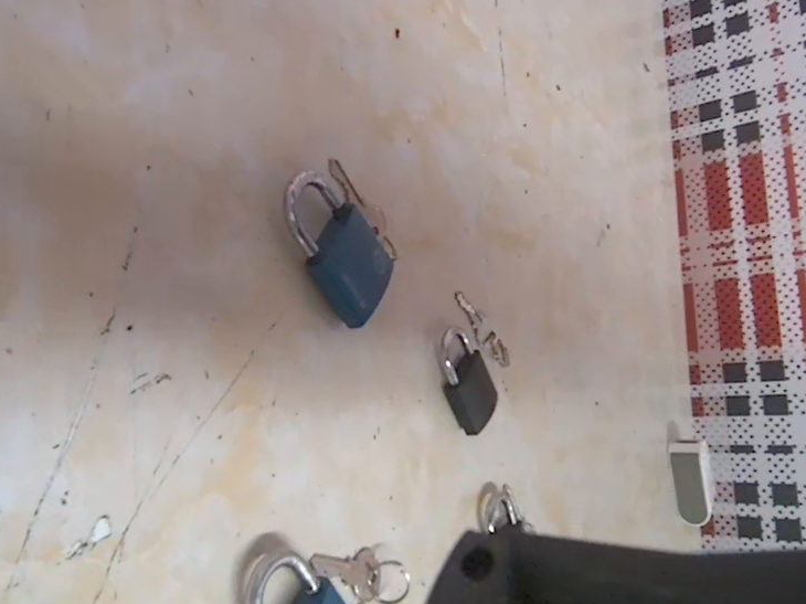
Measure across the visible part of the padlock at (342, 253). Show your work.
Real span ≈ 6.0 cm
Opposite edges: (291, 181), (378, 303)
Span in the image = sqrt((378 - 291)^2 + (303 - 181)^2) = 150 px
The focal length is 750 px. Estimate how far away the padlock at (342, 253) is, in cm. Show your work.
Distance from the camera = focal length * real span / span in the image = 750 * 6.0 / 150 = 30.0 cm
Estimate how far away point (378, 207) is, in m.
0.353
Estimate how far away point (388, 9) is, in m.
0.376
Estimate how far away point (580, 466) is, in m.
0.497
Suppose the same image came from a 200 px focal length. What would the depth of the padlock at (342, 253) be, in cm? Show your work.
Distance from the camera = focal length * real span / span in the image = 200 * 6.0 / 150 = 8.0 cm
